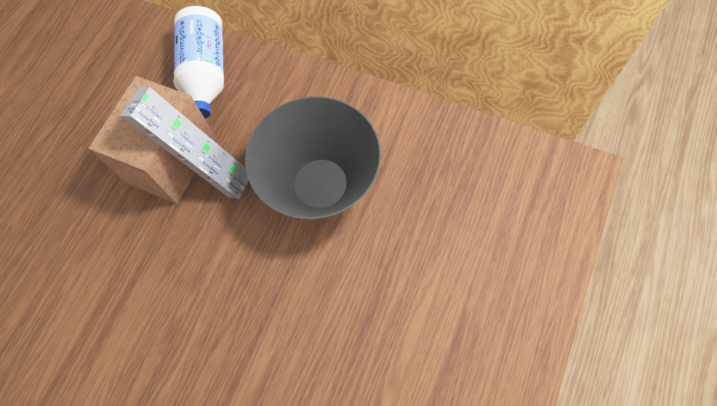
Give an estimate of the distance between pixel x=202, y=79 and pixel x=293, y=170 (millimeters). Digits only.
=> 181
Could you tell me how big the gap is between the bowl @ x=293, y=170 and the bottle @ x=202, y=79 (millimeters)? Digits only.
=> 113
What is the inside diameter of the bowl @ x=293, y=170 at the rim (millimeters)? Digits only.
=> 166
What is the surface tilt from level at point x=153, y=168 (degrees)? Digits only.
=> 90
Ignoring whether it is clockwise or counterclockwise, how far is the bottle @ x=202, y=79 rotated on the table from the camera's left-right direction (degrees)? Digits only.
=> 83
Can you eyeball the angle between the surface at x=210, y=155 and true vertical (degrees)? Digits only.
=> 29
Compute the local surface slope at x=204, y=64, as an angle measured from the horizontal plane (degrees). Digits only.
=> 29
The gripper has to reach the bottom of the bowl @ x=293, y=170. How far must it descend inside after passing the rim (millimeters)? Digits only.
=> 90
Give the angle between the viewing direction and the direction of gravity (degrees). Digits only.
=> 21
